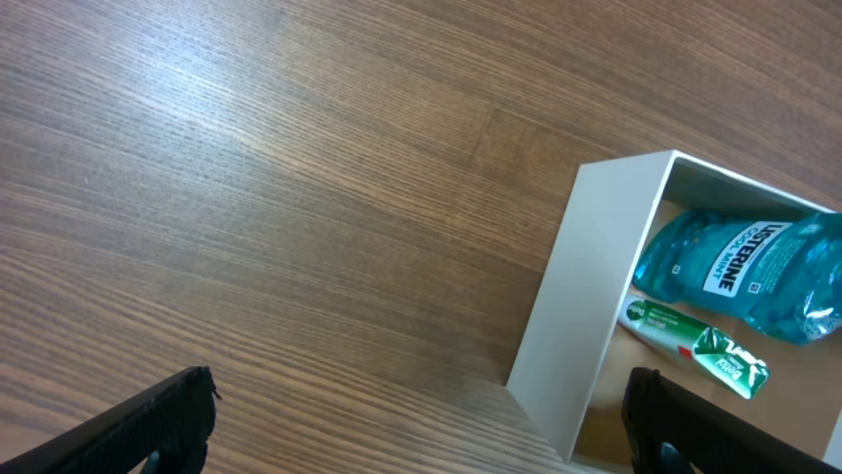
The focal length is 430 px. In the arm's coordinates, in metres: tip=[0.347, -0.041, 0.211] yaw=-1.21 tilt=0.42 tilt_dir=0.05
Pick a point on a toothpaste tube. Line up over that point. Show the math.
Toothpaste tube: pixel (686, 337)
Where the gripper would land: (378, 266)
Gap right in the image: about 0.184 m
Gap up in the image: about -0.035 m
Image right, in the arm's axes = (cos(yaw), sin(yaw)) = (cos(-1.21), sin(-1.21)) = (0.353, -0.936)
Image up, in the arm's axes = (-sin(yaw), cos(yaw)) = (0.936, 0.353)
Move = gap right * image right + gap up * image up = 0.184 * (0.353, -0.936) + (-0.035) * (0.936, 0.353) = (0.032, -0.185) m
New position = tip + move = (0.347, -0.041) + (0.032, -0.185) = (0.379, -0.226) m
Length of the move = sqrt(0.032^2 + (-0.185)^2) = 0.188 m
Lined up before moving (within 0.02 m)? 0.188 >= 0.02, so no
